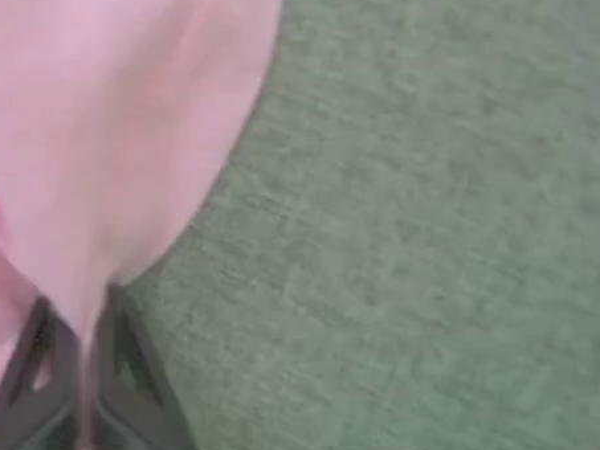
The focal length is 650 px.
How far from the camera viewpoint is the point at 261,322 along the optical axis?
11.0 centimetres

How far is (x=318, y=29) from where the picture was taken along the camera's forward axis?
4.47 inches

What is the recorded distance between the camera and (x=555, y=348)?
117mm

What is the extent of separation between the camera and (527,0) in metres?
0.119

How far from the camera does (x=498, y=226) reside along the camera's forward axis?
0.117 meters

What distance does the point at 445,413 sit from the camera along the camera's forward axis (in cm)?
11.4

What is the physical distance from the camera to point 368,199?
11.3 centimetres

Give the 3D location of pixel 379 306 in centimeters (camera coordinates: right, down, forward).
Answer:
(1.2, 1.3, 11.3)

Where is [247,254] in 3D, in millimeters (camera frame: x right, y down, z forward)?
(-9, 5, 110)

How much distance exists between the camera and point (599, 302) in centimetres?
11.8

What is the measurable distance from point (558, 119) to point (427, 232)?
0.026 m

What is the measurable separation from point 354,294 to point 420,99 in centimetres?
3.3

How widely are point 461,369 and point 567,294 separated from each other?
0.065 feet

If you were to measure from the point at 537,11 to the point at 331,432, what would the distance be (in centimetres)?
7.5

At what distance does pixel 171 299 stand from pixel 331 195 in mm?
31

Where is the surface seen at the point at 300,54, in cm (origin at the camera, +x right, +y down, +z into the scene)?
(0.0, -2.8, 11.3)

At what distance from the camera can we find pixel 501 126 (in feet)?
0.381
